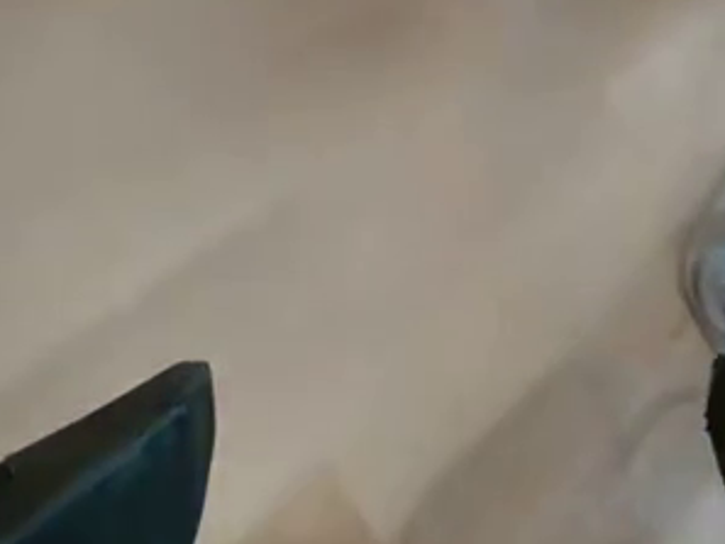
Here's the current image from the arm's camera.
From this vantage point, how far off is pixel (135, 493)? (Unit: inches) 3.2
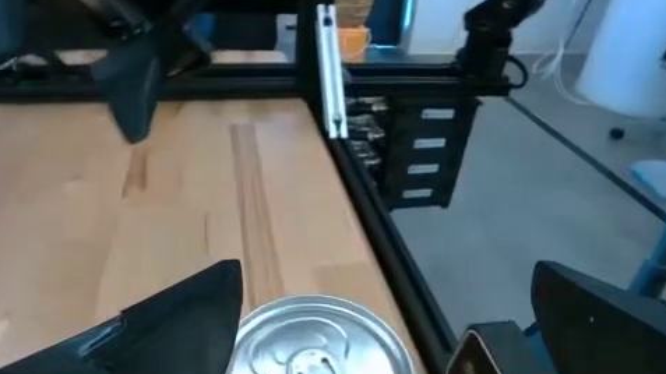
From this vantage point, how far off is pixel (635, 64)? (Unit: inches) 101.3
